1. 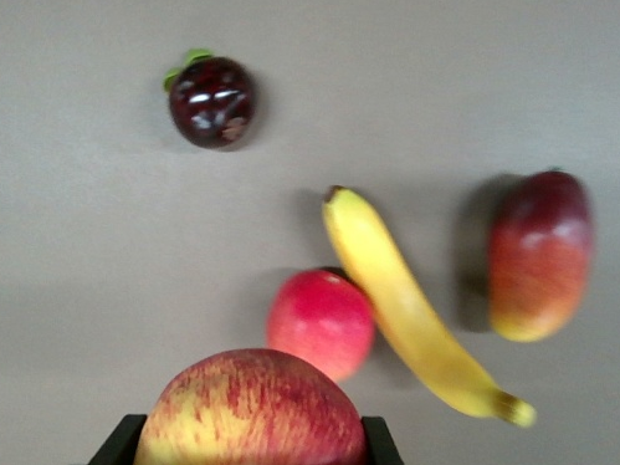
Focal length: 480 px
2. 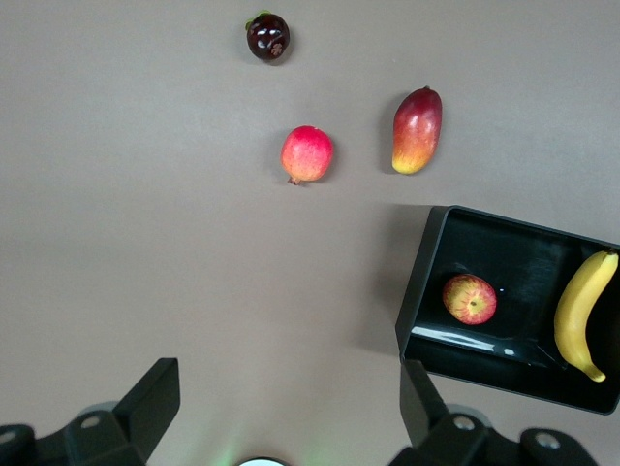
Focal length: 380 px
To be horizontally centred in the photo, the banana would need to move left.
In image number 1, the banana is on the right.
